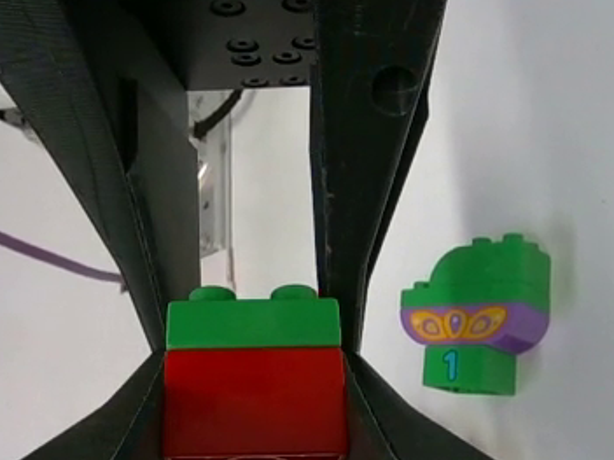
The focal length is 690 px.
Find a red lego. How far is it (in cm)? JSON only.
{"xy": [252, 422], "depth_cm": 11.6}
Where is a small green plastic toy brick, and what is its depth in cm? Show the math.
Location: (214, 320)
Opposite edges: (168, 319), (337, 315)
Span in the image = sqrt((337 - 168)^2 + (319 - 315)^2) = 169 px
Actual span ≈ 3.1 cm
Depth = focal length * actual span / span in the image = 690 * 3.1 / 169 = 12.7 cm
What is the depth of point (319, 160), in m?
0.13
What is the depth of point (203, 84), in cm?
17.5
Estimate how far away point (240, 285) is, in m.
0.48
